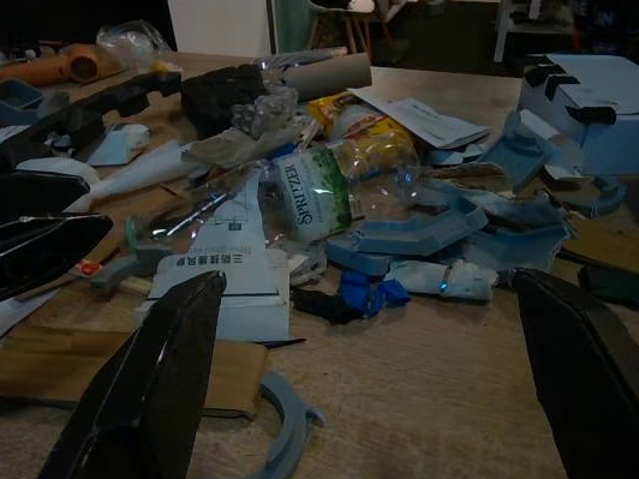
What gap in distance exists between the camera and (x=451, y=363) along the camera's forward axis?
0.249 meters

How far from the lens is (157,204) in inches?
14.58

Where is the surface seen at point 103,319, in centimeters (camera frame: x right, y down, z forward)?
(-12.4, 4.6, 28.6)

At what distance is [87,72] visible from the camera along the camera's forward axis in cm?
64.1

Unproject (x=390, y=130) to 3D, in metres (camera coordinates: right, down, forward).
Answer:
(0.057, -0.086, 0.383)

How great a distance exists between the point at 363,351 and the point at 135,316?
128 millimetres

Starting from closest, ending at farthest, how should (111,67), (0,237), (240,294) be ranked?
(0,237) → (240,294) → (111,67)

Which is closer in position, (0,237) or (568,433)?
(568,433)

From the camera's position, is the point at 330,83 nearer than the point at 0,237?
No

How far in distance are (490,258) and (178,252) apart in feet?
0.632

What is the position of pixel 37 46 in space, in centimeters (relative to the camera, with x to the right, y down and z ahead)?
(-42.3, -29.1, 73.0)

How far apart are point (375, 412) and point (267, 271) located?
0.093 metres

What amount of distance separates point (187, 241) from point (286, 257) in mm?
72

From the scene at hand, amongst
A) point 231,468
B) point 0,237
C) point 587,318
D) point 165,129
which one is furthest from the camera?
point 165,129

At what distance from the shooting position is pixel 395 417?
227 mm

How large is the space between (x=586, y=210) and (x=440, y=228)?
122mm

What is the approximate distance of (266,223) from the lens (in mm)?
332

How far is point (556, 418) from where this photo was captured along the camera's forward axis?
0.085 meters

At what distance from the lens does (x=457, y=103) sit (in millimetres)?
526

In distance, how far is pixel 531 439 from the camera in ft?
0.702

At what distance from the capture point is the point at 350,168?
12.67 inches

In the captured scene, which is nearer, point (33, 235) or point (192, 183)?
point (33, 235)

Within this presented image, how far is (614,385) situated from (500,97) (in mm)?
527
